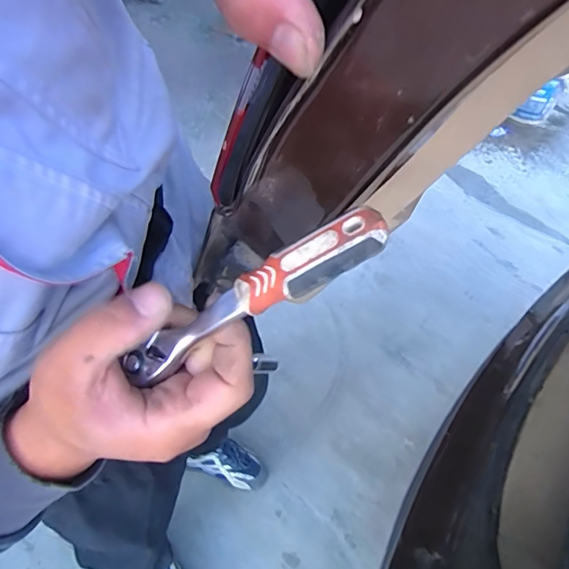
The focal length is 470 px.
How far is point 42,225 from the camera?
0.21 m

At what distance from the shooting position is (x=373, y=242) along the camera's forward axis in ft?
0.62

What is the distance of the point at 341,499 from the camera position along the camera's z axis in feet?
4.09

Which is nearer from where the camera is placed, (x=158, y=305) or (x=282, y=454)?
(x=158, y=305)

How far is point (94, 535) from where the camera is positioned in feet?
2.03

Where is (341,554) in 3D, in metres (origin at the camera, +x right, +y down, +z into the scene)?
(0.142, 0.669, 1.169)

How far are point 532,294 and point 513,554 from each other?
1.34 m

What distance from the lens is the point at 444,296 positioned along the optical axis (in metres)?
1.72

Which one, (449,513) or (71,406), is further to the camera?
(449,513)

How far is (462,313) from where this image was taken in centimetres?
166.7

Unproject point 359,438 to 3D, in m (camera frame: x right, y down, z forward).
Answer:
(0.217, 0.449, 1.370)

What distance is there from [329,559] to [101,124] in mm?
1203

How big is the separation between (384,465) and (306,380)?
33.4 cm

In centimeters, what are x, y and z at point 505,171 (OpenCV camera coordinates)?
(106.0, -53.9, 225.5)

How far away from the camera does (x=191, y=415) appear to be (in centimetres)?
21.9

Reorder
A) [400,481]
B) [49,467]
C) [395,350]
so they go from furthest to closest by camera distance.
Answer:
[395,350] > [400,481] > [49,467]

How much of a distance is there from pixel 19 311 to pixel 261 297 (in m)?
0.12

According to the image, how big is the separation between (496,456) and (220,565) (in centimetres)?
73.4

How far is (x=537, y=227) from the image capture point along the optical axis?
202.0cm

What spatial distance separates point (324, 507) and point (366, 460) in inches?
7.03

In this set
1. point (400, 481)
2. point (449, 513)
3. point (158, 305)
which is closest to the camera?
point (158, 305)

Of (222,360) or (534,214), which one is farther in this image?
(534,214)

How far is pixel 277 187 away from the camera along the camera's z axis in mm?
272
